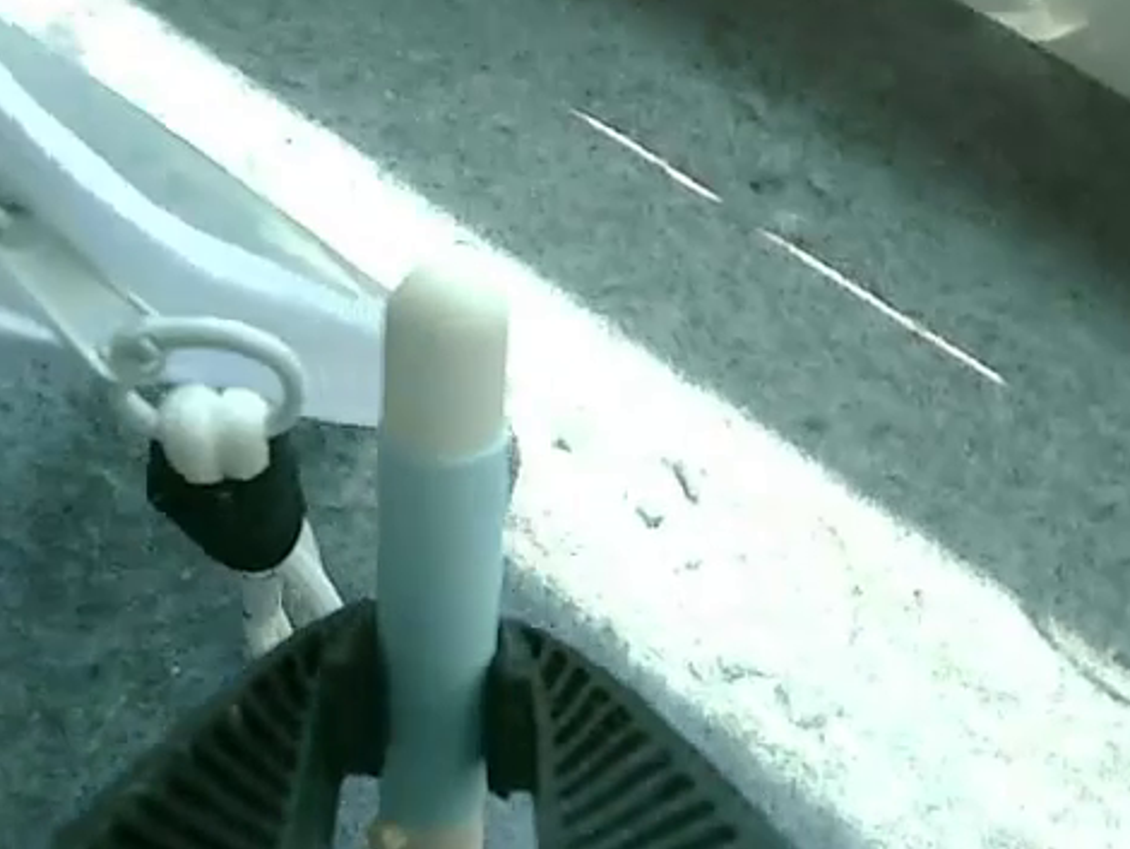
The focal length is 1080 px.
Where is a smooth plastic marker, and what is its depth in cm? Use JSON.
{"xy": [443, 441], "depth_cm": 10.8}
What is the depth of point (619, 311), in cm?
33.3
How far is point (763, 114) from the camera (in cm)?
37.5
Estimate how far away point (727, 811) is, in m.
0.093
